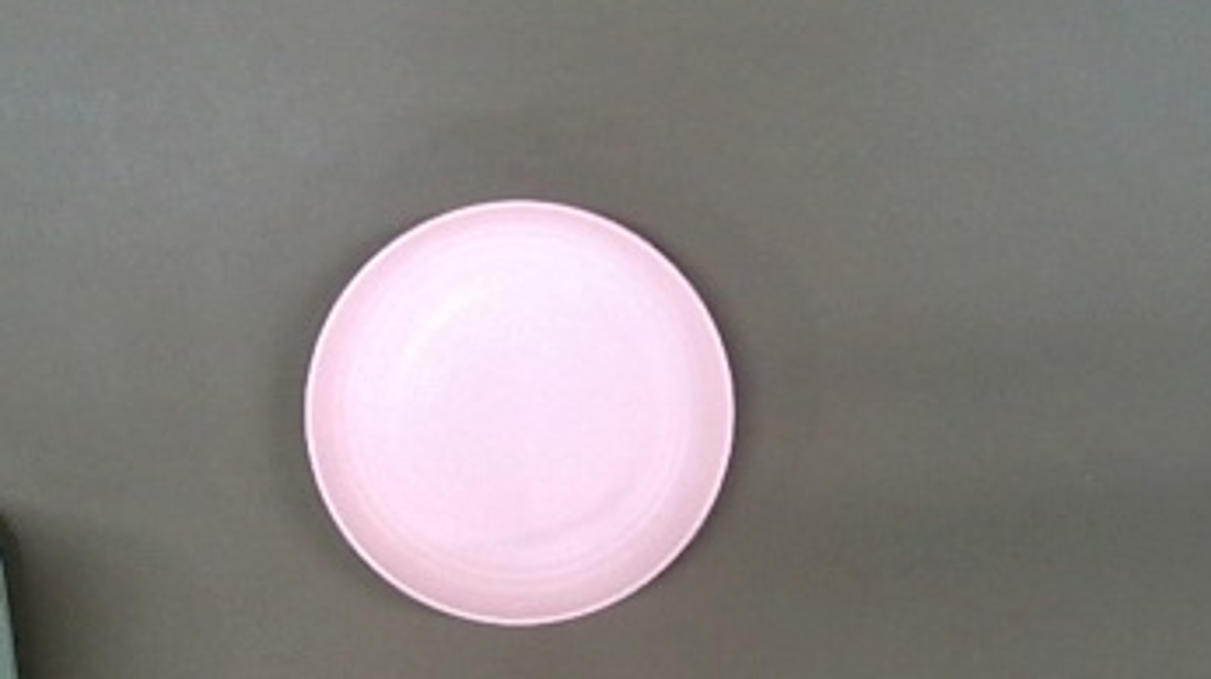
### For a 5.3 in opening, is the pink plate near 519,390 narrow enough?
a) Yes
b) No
b

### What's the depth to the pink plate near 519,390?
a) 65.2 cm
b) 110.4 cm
a

